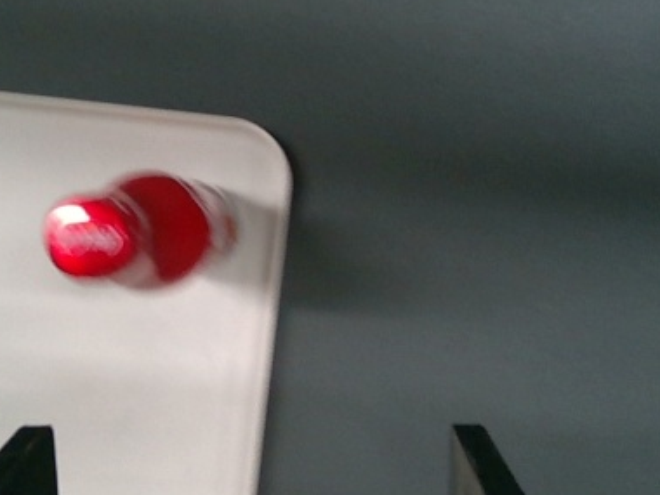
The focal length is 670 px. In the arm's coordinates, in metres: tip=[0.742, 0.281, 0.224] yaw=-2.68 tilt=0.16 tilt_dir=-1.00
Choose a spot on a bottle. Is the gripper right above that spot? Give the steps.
Bottle: at (143, 233)
Going straight down, the gripper lands at: (282, 313)
Gap right in the picture ≈ -0.040 m
Gap up in the picture ≈ 0.048 m
Picture right, in the arm's axes = (cos(yaw), sin(yaw)) = (cos(-2.68), sin(-2.68)) = (-0.895, -0.445)
Picture up, in the arm's axes = (-sin(yaw), cos(yaw)) = (0.445, -0.895)
Move = gap right × picture right + gap up × picture up = -0.040 × (-0.895, -0.445) + 0.048 × (0.445, -0.895) = (0.057, -0.025) m
Goal = tip + move = (0.742, 0.281) + (0.057, -0.025) = (0.799, 0.256) m
Distance to move = √(0.057² + (-0.025)²) = 0.062 m
Lined up (within 0.02 m)? 0.062 ≥ 0.02, so no
